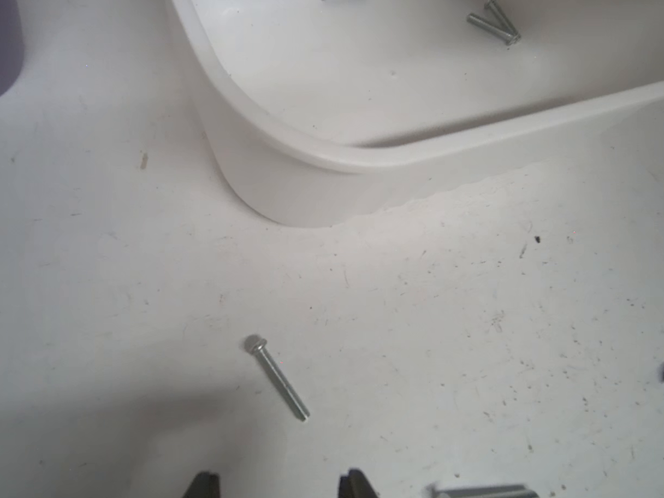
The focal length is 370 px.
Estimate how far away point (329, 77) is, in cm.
19.6
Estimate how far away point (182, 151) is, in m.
0.168
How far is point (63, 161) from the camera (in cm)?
15.7
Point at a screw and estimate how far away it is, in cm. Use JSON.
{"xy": [256, 343], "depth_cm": 14.7}
